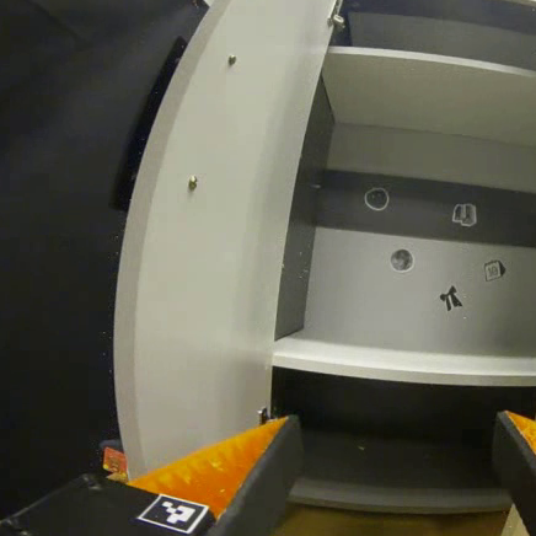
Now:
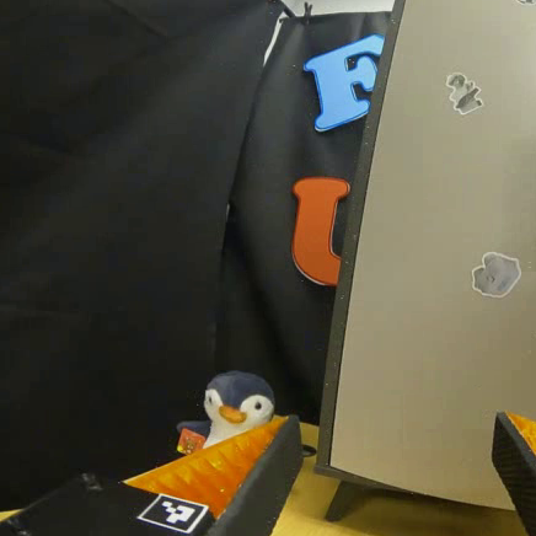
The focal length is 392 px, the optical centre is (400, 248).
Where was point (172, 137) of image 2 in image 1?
[85, 144]
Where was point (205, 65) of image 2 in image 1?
[123, 68]
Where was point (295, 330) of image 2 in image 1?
hidden
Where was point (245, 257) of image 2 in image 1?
hidden
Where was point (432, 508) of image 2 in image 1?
[357, 527]
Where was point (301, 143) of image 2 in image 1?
hidden
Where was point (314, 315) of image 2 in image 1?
hidden
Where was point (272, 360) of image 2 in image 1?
hidden
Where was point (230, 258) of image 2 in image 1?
hidden
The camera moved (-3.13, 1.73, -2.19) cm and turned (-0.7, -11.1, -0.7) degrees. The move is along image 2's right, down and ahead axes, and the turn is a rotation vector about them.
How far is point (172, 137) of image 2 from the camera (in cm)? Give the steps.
Match in image 1: (85, 144)
Lens distortion: too large to triangulate
Depth ≈ 79.8 cm
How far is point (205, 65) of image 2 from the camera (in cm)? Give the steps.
Match in image 1: (123, 68)
Lens distortion: too large to triangulate
Depth ≈ 86.0 cm
